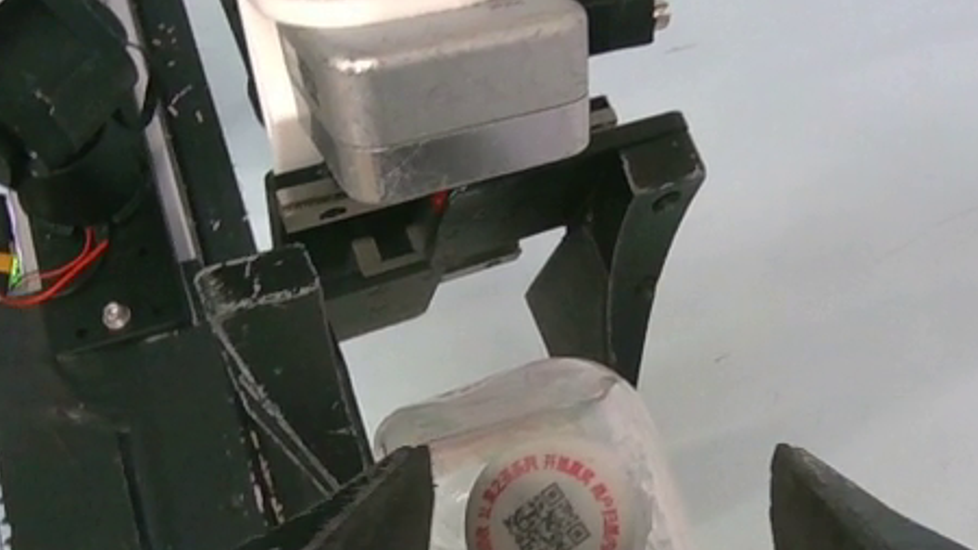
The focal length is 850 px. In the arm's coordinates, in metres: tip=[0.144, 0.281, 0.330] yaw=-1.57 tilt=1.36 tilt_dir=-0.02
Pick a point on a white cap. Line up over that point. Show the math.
White cap: pixel (559, 518)
Spot straight below the gripper: (598, 462)
Gap right in the image ≈ -0.007 m
Gap up in the image ≈ -0.011 m
Image right, in the arm's axes = (cos(yaw), sin(yaw)) = (cos(-1.57), sin(-1.57)) = (0.001, -1.000)
Image up, in the arm's axes = (-sin(yaw), cos(yaw)) = (1.000, 0.001)
Move = gap right * image right + gap up * image up = -0.007 * (0.001, -1.000) + (-0.011) * (1.000, 0.001) = (-0.011, 0.007) m
New position = tip + move = (0.144, 0.281) + (-0.011, 0.007) = (0.133, 0.288) m
Length of the move = sqrt((-0.011)^2 + 0.007^2) = 0.013 m
Lined up before the move (within 0.02 m)? 0.013 < 0.02, so yes
